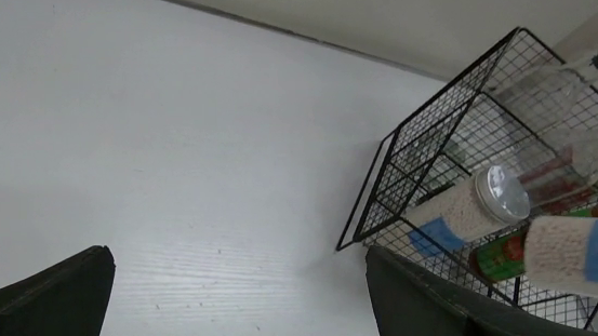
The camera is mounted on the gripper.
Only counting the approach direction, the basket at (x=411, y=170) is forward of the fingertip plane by 26.2 centimeters.
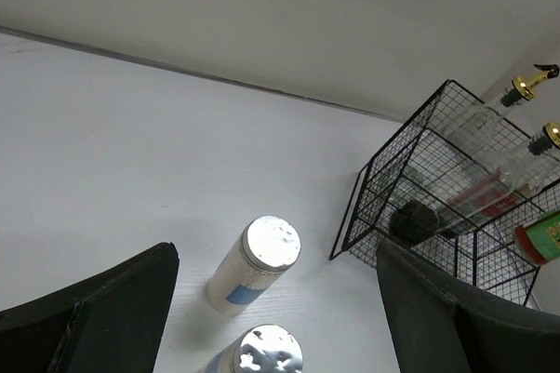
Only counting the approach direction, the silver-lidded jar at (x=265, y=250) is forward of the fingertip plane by 10.4 centimeters.
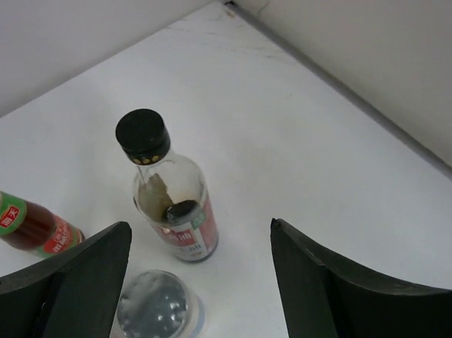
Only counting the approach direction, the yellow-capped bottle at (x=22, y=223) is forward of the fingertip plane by 8.8 centimeters.
